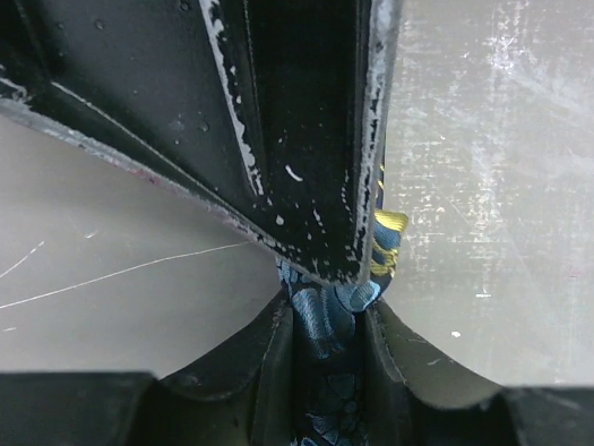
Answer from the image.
How far off is the spot at pixel column 120, row 58 from whoever took this picture? I need it in inches.
Answer: 2.9 inches.
Quick one: depth of the blue fabric near column 337, row 389? I need it in inches.
Answer: 4.8 inches.
What's the camera depth reading for the spot at pixel column 29, row 18? I need it in inches.
Answer: 2.7 inches.
I want to know how far the spot at pixel column 369, row 339 is from the camera. I need it in inches.
Answer: 4.2 inches.
